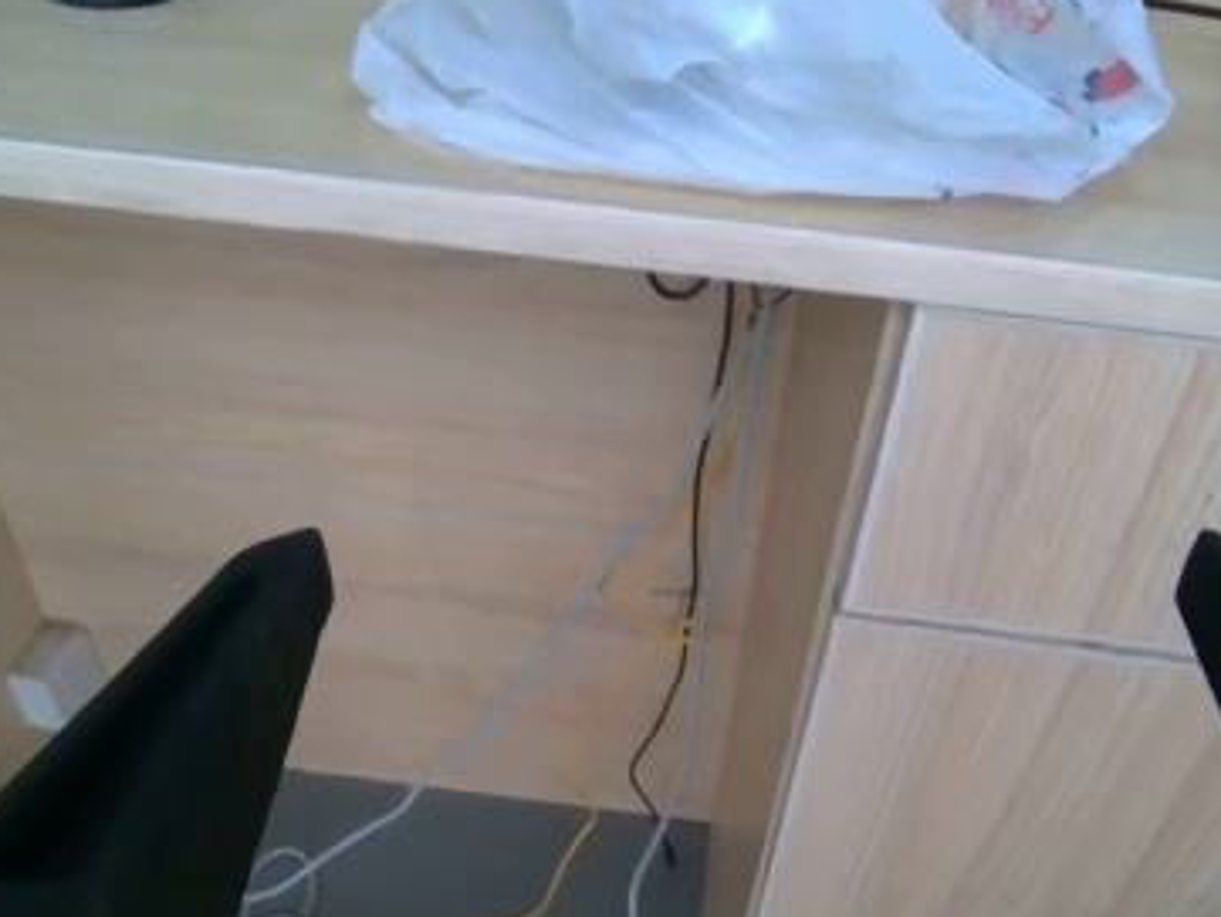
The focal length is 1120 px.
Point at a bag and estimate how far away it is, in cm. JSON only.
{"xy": [837, 86], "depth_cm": 28.4}
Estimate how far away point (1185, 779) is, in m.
0.430
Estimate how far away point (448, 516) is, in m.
1.022
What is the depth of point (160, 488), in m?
1.039
